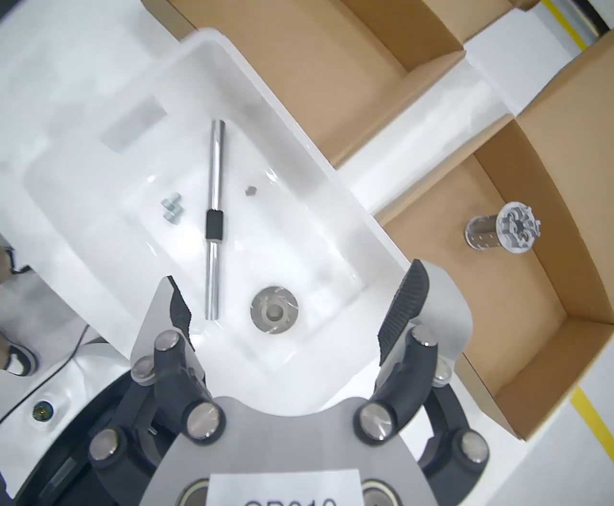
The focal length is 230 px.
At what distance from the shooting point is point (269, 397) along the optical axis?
275 mm

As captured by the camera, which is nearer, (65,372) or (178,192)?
(178,192)

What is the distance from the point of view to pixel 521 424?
25.3cm

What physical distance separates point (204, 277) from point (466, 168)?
377 millimetres

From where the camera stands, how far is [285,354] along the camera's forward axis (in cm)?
28.0

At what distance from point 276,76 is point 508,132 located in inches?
11.32

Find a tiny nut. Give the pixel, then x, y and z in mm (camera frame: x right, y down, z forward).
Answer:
(249,191), at (-60, -67, 279)

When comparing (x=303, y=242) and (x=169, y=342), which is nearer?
(x=169, y=342)

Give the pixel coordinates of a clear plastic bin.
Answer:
(307, 158)

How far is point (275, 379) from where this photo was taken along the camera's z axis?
0.910 ft

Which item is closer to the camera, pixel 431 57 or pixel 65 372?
pixel 431 57

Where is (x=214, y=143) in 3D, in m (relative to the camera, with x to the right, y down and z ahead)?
(-0.100, -0.123, 0.270)

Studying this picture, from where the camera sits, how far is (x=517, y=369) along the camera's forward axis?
1.024 ft

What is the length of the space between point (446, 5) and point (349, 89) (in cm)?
15.7

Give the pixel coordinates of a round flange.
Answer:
(274,311)

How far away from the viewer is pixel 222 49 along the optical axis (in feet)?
0.598

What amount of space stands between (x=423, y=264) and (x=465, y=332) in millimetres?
29

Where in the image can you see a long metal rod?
(217, 169)

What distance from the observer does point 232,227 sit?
277mm

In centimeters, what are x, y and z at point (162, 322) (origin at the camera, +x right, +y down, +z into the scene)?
(-5.3, 2.9, 8.9)

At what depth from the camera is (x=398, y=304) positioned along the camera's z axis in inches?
3.69
